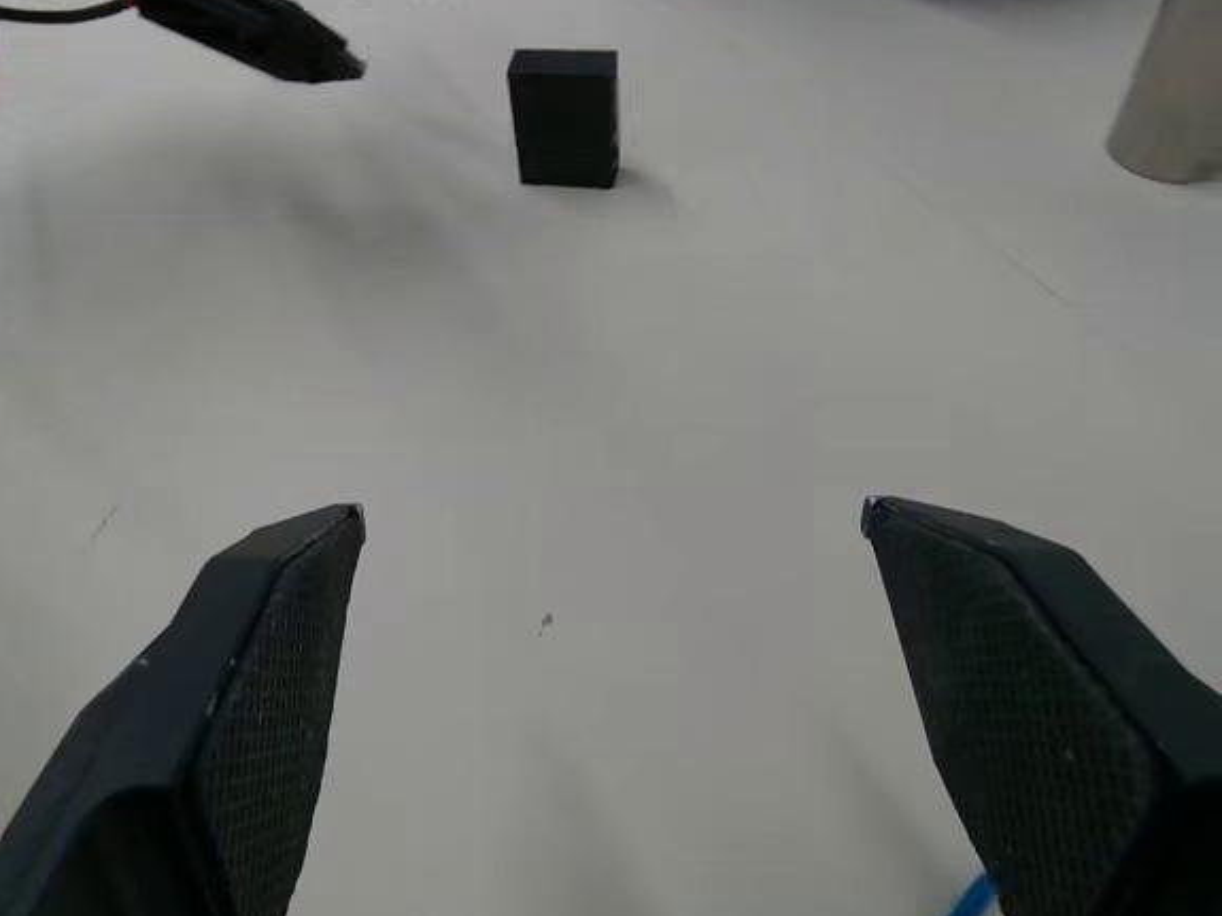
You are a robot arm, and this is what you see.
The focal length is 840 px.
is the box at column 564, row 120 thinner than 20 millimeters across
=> Nope
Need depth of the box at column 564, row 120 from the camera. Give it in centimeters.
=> I'd say 34.3 centimeters.
